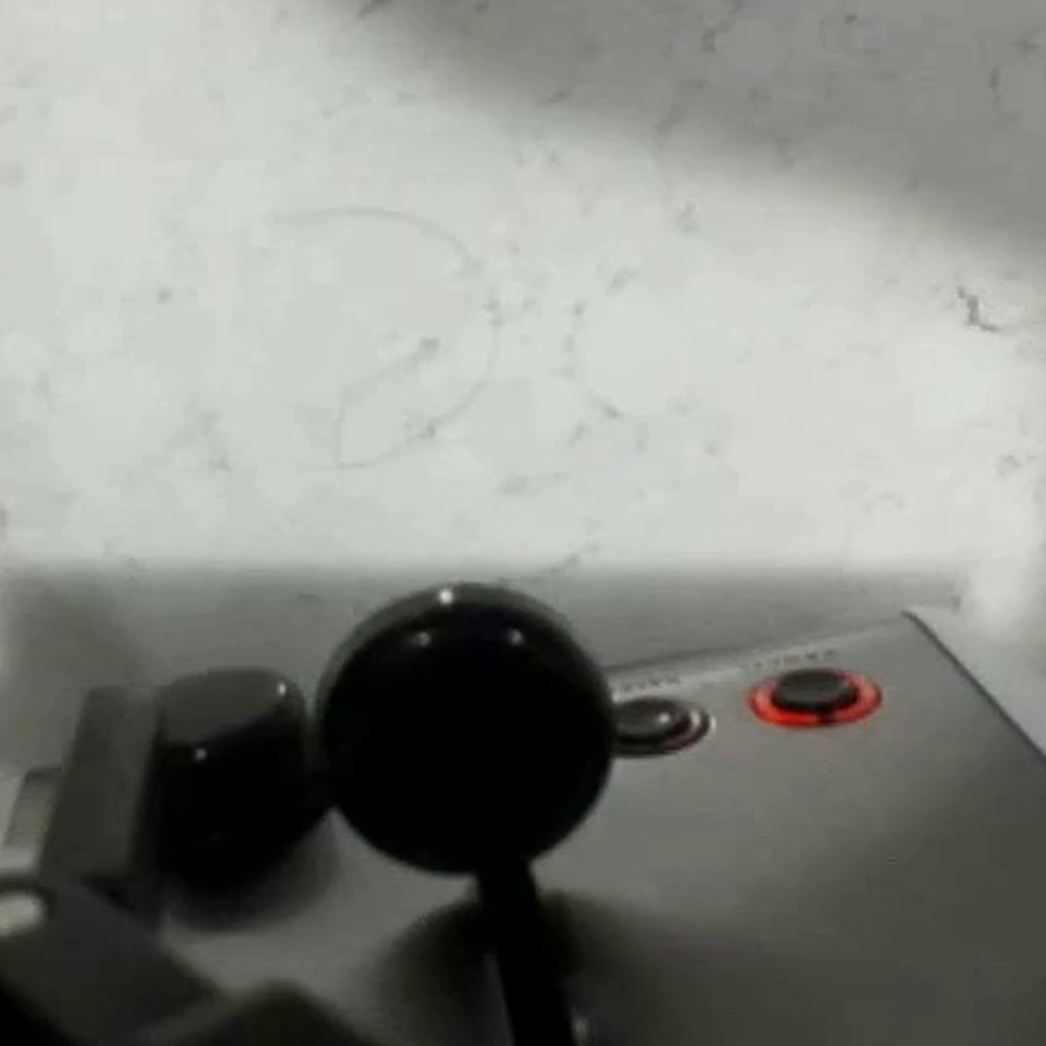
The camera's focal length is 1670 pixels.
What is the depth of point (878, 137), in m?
0.24
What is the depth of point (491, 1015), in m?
0.17
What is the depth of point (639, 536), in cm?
25.9
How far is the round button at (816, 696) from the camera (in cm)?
20.6
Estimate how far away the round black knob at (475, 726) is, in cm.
17.0
